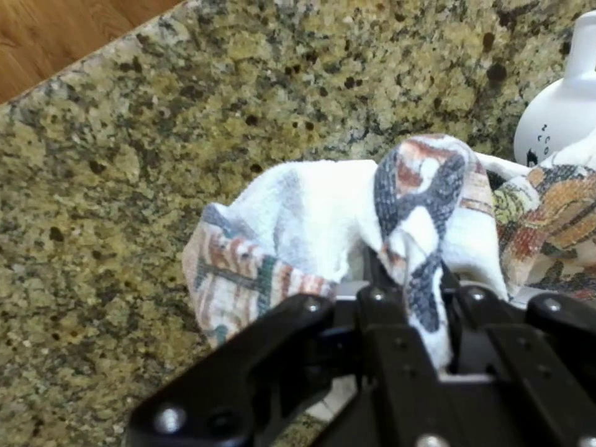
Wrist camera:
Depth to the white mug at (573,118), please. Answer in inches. 8.8 inches.
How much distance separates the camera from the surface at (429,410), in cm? 7.5 centimeters.
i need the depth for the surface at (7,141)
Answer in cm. 29.5 centimeters.
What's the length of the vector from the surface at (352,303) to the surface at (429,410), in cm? 5.6 centimeters.
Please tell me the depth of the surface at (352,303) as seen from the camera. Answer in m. 0.130 meters.
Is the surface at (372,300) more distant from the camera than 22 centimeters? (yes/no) No.
